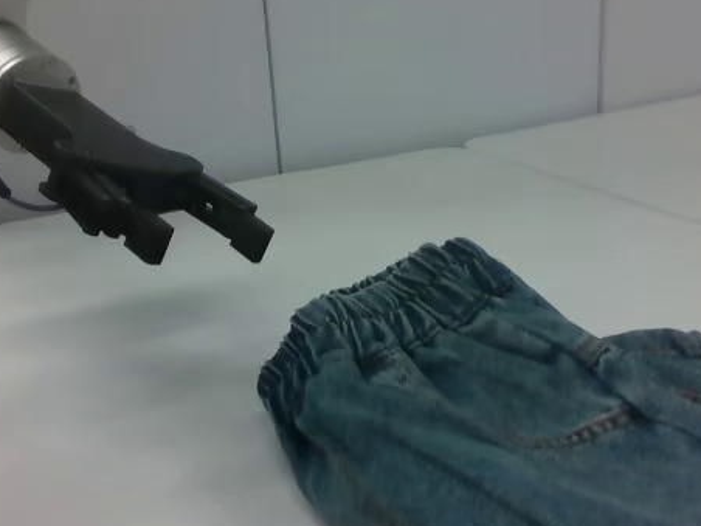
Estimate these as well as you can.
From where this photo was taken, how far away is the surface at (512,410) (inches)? 18
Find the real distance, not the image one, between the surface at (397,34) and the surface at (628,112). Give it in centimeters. 31
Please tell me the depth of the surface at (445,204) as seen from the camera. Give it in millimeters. 820
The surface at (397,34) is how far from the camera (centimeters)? 98
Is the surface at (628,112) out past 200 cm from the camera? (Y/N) N
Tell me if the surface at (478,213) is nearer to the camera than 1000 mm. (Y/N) Y
